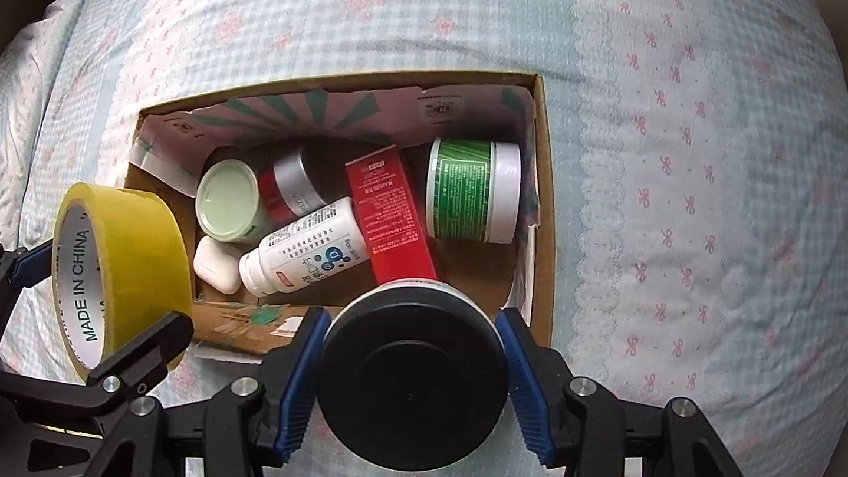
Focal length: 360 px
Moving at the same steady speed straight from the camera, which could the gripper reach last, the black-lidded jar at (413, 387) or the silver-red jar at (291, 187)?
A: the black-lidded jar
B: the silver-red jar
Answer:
B
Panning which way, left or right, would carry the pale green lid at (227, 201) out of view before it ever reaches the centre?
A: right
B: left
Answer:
A
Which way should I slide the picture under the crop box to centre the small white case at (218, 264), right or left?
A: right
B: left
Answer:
A
